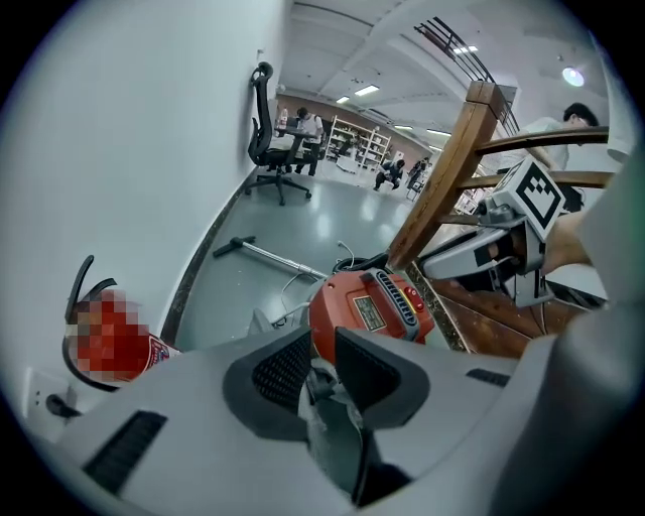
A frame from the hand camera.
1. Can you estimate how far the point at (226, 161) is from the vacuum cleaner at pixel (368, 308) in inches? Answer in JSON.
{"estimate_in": 45.7}
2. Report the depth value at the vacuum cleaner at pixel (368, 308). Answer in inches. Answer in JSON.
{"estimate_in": 9.4}
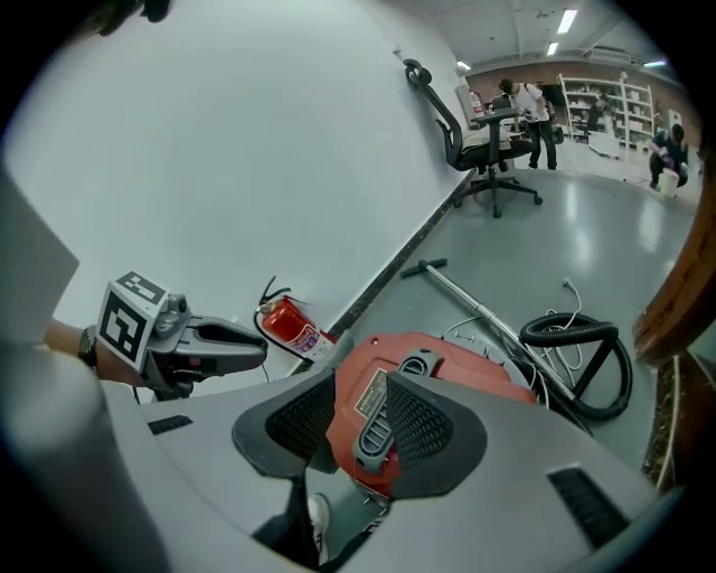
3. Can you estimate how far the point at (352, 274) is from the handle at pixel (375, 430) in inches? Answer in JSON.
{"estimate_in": 28.1}
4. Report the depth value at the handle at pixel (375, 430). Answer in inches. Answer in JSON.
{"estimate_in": 5.0}
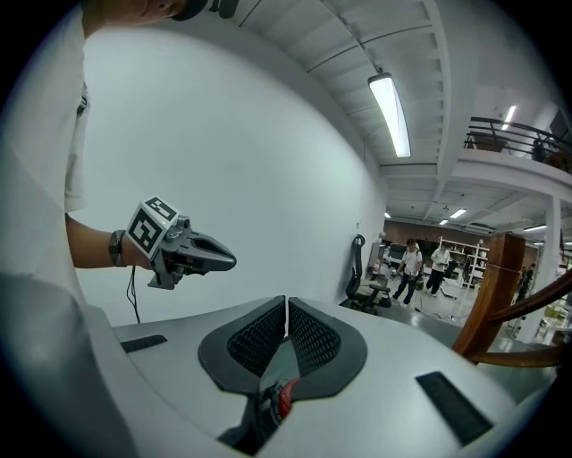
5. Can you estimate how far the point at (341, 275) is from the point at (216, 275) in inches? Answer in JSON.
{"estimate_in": 59.6}
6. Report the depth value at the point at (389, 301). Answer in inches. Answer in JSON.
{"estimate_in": 48.3}
